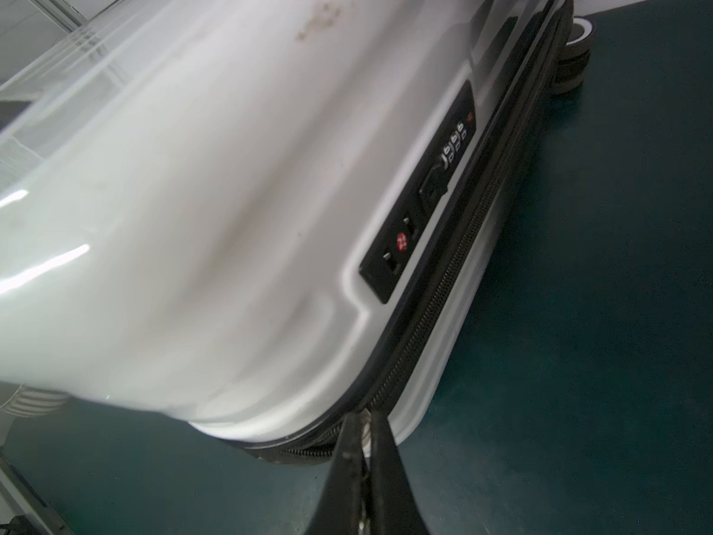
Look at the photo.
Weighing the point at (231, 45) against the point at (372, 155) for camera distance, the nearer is the point at (231, 45).
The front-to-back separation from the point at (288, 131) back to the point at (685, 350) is 0.140 meters.
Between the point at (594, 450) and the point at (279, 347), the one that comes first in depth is the point at (279, 347).
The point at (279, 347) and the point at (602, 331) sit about 0.272 meters from each other.
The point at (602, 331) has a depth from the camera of 0.250 meters.
